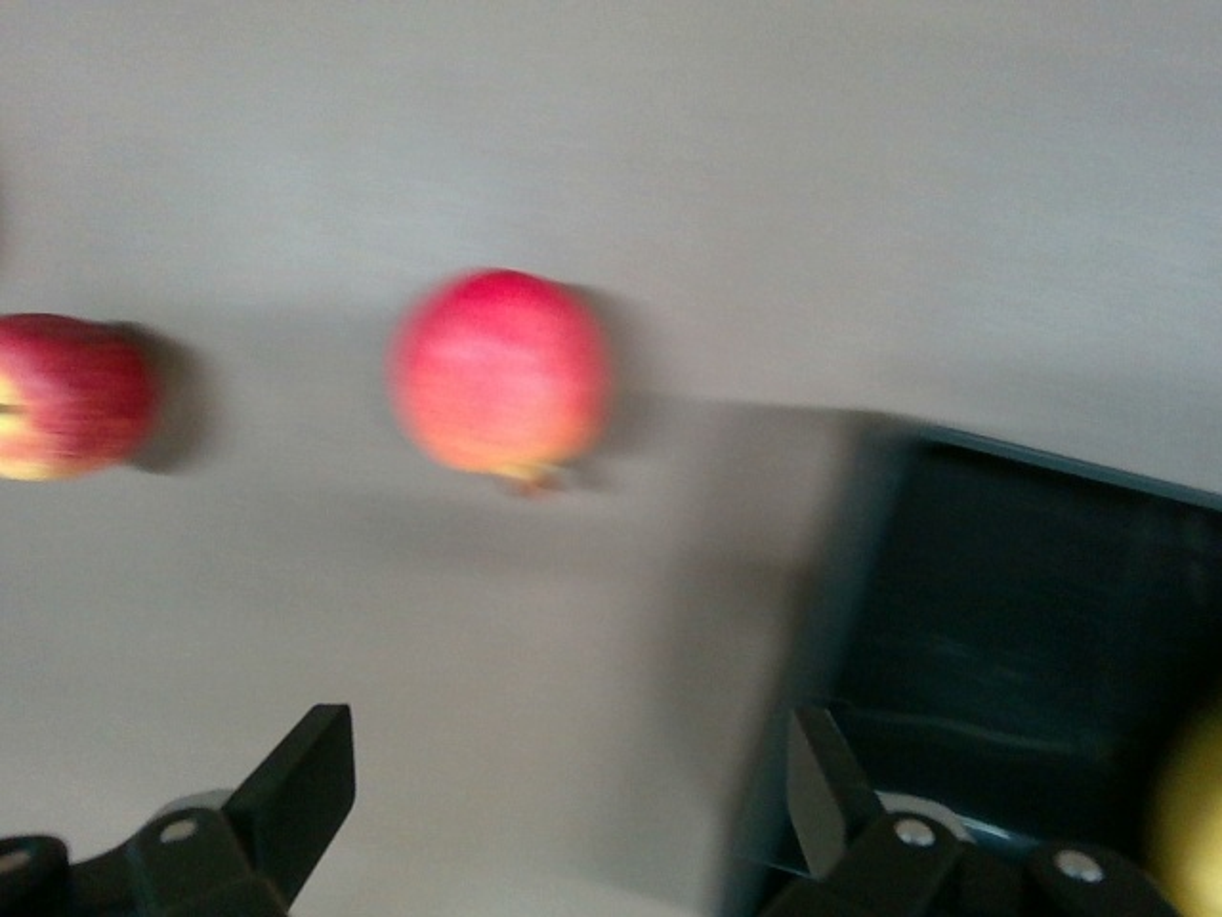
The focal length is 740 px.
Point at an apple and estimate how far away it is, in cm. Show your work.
Position in the image: (69, 390)
Endpoints: (81, 319), (81, 472)
Size in pixels = 472 − 319 = 153 px
Physical size ≈ 6.6 cm
Distance = focal length × physical size ÷ size in pixels = 740 × 6.6 ÷ 153 = 31.9 cm
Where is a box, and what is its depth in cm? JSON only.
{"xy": [1012, 614], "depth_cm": 30.6}
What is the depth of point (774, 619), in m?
0.326
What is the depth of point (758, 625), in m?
0.327
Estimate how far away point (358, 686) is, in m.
0.371
